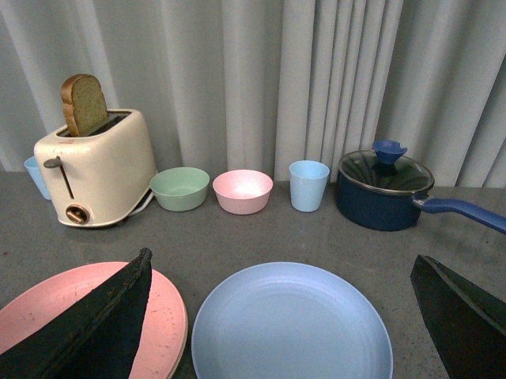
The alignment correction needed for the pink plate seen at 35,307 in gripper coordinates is 28.2 cm to the left and 25.1 cm down.
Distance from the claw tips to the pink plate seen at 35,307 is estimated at 42.3 cm.
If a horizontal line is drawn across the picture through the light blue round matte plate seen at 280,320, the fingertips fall above it.
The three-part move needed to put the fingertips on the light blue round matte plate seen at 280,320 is 2.6 cm to the right, 27.1 cm down and 19.0 cm forward.
